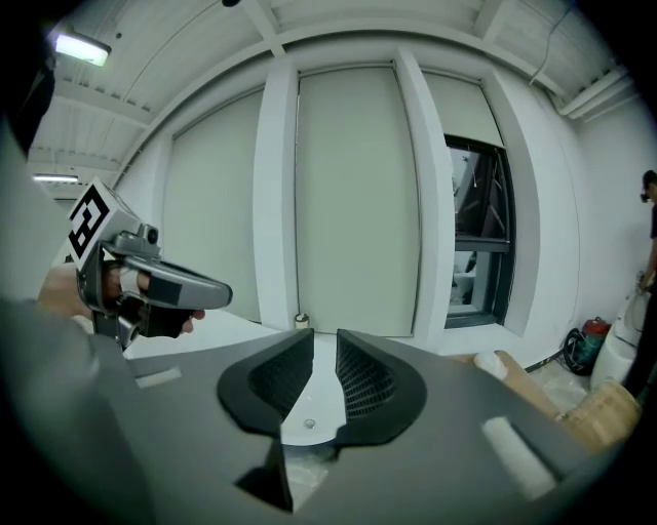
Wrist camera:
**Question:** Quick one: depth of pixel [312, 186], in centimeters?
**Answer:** 93.6 centimeters

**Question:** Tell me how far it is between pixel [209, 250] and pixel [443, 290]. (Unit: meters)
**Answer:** 1.704 meters

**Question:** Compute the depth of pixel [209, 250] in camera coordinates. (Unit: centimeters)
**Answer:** 115.1 centimeters

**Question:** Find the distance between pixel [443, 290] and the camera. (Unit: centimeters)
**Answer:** 68.2 centimeters

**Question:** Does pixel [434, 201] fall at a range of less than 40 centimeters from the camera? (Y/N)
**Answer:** N

